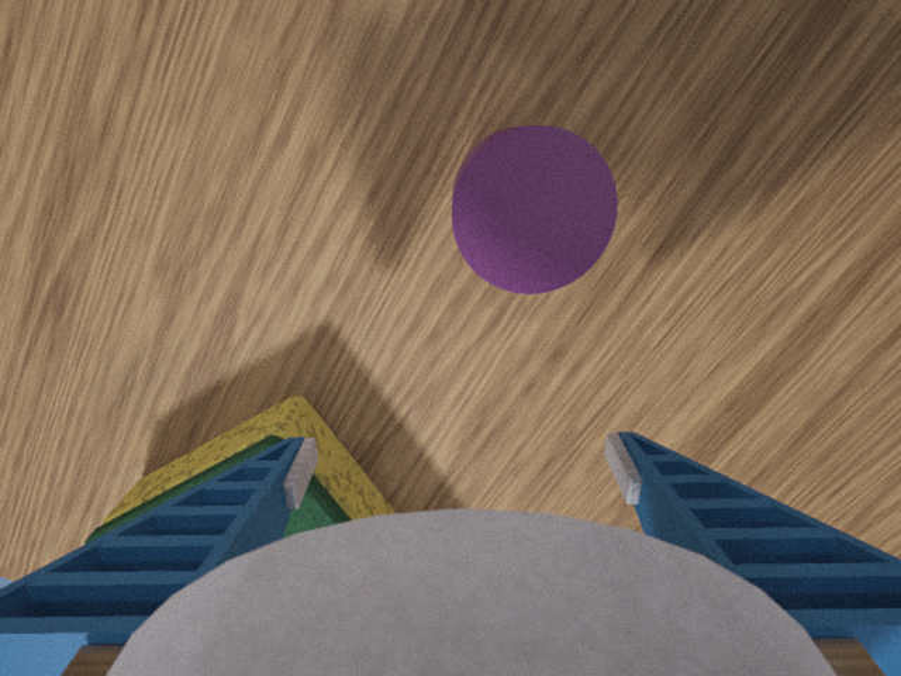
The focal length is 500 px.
[request] How far sideways must you move the gripper to be aligned with the spot at 624,206? Say it as you would aloud.
[reply] Right by four centimetres
[request] Say how far the tool tip is from the cylinder at pixel 532,209. Say it as you would aloud.
[reply] Five centimetres
[request] How far is the spot at 120,334 beyond where the jaws currently end, along the gripper axis? Say it as you would aloud.
[reply] Four centimetres
[request] Looking at the image, is the spot at 120,334 situated on the gripper's left or right?
[reply] Left
[request] Looking down the gripper's axis, how far ahead of the tips is the spot at 624,206? Say it as you would aloud.
[reply] Four centimetres
[request] Advance the TCP 9 centimetres along its approach direction: would it remain short of the spot at 178,93? Write 1 for yes and 0 for no.
[reply] 0
